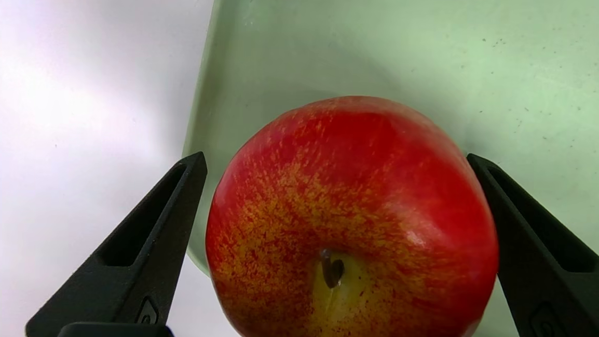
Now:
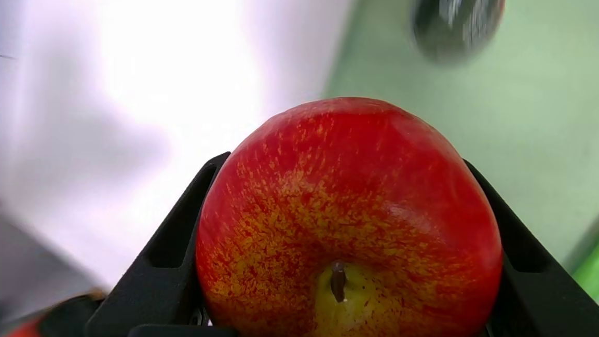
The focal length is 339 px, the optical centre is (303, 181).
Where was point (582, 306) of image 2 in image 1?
on the gripper
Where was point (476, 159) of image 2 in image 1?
[497, 120]
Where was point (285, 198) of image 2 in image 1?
moved
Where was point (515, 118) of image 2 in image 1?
[568, 43]
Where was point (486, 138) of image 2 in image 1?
[514, 83]
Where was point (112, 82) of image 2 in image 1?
out of view
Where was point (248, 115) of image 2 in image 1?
[88, 51]
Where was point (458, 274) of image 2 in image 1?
on the gripper
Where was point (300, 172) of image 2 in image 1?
moved
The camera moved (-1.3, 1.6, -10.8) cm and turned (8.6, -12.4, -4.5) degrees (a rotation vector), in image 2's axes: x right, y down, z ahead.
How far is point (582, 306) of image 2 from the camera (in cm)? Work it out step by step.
Same point in image 1: it moves with the camera, so can't triangulate
Depth ≈ 7.0 cm
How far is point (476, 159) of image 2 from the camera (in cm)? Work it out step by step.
Same point in image 1: (497, 120)
Lens distortion: small
With the camera's turn undone = (497, 120) rotated by (-8.6, 12.4, 4.5) degrees = (609, 187)
Parallax in x = 609 - 476 = 133 px
Pixels from centre = 609 - 303 = 306 px
Depth = (focal length · move right - pixels from centre · move ahead) / parallax = (339 · (-1.3) - 306 · (-10.8)) / 133 = (-440.7 - (-3304.8)) / 133 = 2864.1 / 133 = 21.5 cm
